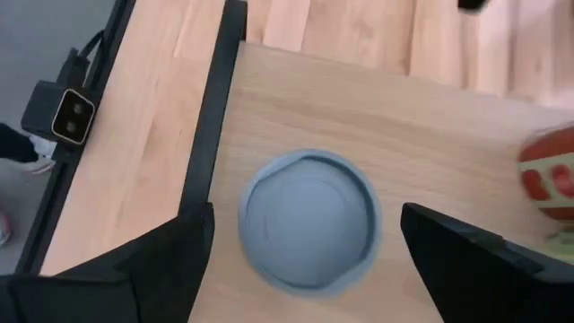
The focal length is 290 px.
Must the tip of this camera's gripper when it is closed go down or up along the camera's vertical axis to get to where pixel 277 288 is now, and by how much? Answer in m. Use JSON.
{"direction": "down", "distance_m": 0.045}

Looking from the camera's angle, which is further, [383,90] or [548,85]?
[548,85]

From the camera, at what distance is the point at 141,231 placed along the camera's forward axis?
0.281m

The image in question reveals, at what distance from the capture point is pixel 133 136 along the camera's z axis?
0.296 metres

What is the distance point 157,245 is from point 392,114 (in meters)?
0.157

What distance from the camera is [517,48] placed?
393 mm

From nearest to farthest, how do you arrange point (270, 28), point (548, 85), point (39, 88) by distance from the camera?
point (39, 88) → point (270, 28) → point (548, 85)

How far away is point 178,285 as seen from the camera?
77mm

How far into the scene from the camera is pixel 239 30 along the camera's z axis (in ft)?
0.469

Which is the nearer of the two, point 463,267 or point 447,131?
point 463,267

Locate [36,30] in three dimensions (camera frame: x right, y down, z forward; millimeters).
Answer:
(-960, -510, 1110)

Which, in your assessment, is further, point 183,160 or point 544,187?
point 183,160

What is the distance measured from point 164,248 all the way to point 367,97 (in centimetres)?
15.1

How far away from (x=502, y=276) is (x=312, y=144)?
11.6 cm

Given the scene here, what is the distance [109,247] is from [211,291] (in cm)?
18.3

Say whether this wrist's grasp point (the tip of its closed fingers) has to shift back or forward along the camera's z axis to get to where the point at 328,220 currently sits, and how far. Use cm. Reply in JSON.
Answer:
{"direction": "forward", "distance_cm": 2.6}

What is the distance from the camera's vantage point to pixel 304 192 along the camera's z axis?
5.45 inches

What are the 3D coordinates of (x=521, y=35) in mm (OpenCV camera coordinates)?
(325, -176, 397)

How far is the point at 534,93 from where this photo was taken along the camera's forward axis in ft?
1.269

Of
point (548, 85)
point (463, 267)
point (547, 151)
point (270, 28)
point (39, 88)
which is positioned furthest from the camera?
point (548, 85)

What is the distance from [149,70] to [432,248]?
320 mm

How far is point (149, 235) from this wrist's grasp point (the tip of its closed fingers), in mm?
57

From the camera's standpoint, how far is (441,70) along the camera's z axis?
0.369 meters

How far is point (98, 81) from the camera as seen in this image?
0.302m

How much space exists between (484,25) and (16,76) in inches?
57.00

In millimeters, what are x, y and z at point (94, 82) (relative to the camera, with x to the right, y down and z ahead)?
(-199, -85, 300)

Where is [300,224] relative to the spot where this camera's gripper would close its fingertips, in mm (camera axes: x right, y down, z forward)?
(-4, 10, 25)
